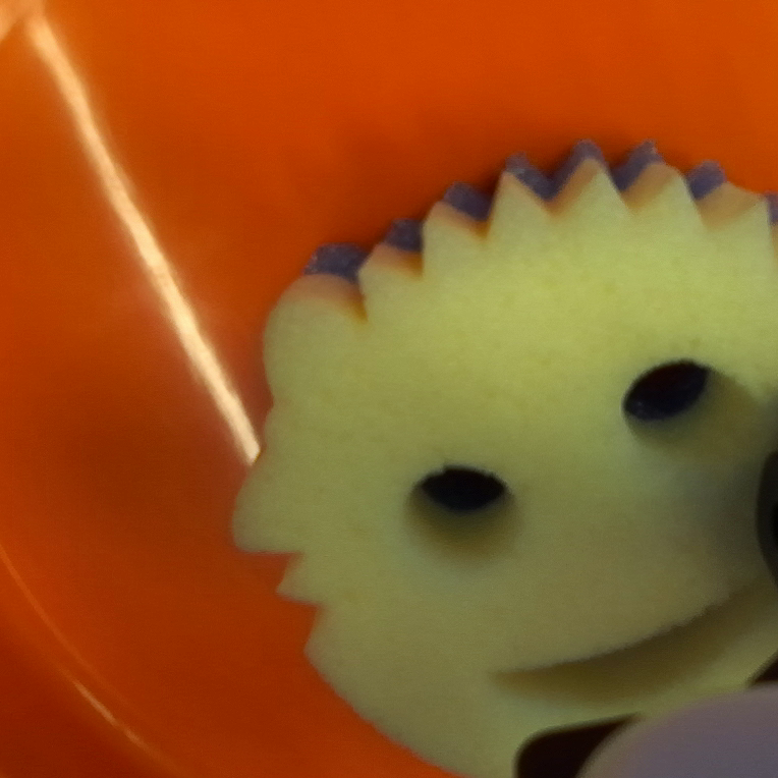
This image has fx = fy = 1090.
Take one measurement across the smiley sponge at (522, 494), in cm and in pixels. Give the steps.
True size ≈ 10.4 cm
Endpoints: (417, 754), (660, 157)
Size in pixels = √((660 − 417)² + (754 − 157)²) = 645 px
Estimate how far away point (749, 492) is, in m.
0.160
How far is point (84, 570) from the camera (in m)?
0.214
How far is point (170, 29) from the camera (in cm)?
17.4
